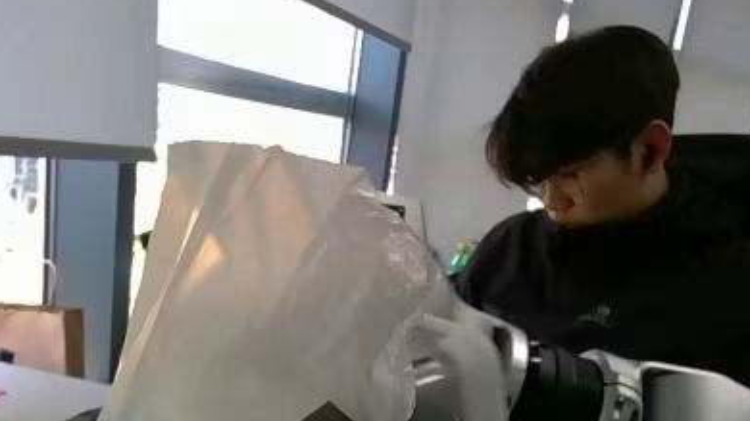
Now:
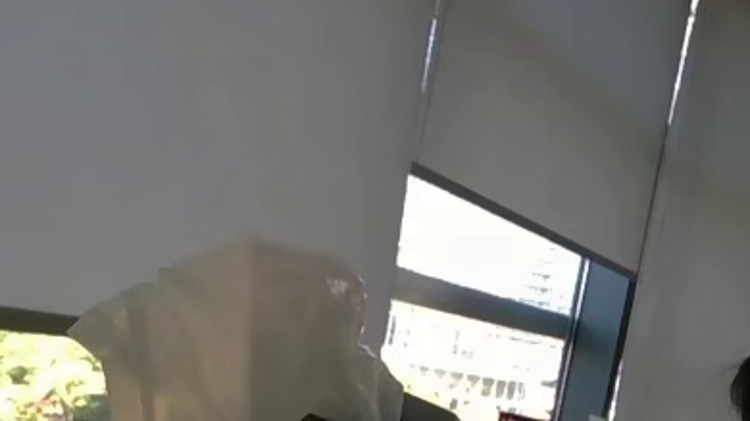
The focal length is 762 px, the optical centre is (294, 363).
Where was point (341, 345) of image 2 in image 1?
moved
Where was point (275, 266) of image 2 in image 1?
moved
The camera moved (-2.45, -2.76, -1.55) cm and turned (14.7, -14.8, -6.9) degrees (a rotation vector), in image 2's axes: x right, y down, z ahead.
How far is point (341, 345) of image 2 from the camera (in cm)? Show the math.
In image 1: it moved, so can't triangulate
Depth ~ 10.6 cm
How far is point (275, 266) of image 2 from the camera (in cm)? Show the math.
In image 1: it moved, so can't triangulate
Depth ~ 11.1 cm
